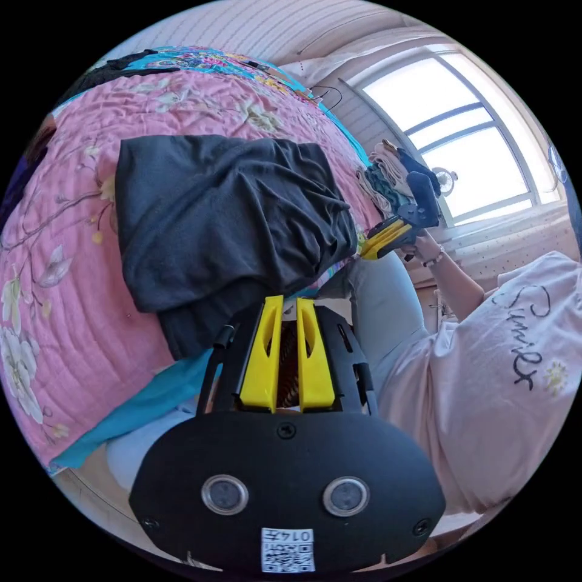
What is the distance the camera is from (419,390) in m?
0.160

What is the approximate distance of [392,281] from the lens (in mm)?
413

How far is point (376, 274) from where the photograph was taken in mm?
447

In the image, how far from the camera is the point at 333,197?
0.366m

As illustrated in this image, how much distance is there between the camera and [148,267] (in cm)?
13.3

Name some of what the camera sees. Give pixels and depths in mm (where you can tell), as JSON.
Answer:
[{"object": "pink flowered bedspread", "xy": [60, 303]}, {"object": "bright window", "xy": [461, 139]}, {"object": "navy short sleeve", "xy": [224, 224], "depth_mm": 199}, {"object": "pale T-shirt", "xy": [503, 376]}]

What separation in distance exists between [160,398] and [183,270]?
16.2cm

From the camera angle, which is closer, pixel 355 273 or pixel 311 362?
pixel 311 362

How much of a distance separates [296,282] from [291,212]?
12.5 cm

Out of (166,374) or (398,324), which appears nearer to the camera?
(166,374)

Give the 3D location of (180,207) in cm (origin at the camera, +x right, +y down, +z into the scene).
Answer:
(-13.8, -10.8, 16.1)

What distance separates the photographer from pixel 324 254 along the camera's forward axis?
0.334m

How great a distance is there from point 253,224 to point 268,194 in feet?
0.237

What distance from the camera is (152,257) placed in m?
0.137

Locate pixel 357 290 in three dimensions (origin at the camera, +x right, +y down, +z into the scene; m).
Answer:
(0.179, -0.015, 0.467)

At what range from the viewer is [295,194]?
30.2 centimetres

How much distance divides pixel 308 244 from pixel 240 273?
147 mm

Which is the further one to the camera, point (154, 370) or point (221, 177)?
point (221, 177)
